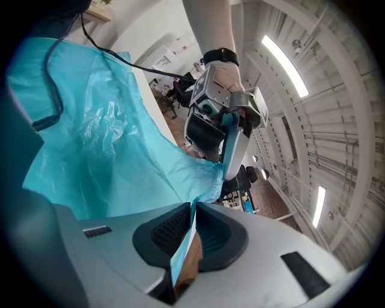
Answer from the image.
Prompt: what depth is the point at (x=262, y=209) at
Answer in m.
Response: 3.138 m

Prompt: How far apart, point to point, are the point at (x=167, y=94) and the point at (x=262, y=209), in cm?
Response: 559.1 cm

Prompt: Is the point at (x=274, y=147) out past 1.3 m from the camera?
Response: Yes

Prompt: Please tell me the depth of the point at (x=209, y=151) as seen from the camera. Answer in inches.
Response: 6.7 in

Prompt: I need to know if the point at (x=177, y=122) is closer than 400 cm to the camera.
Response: Yes

